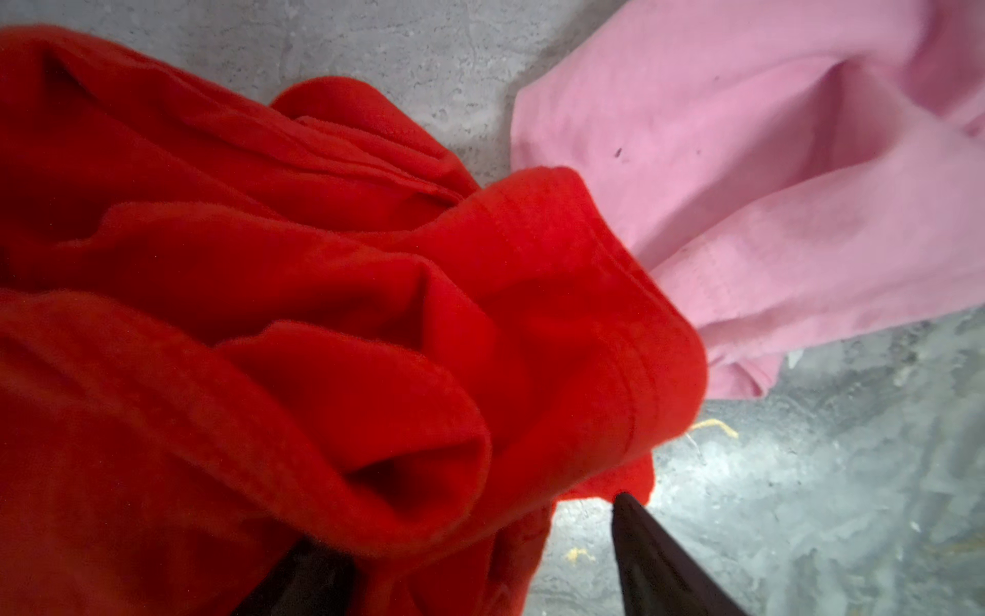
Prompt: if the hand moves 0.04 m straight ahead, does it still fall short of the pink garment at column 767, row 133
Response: yes

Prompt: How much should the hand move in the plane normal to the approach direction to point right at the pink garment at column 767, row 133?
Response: 3.5 in to the right / 3.4 in up

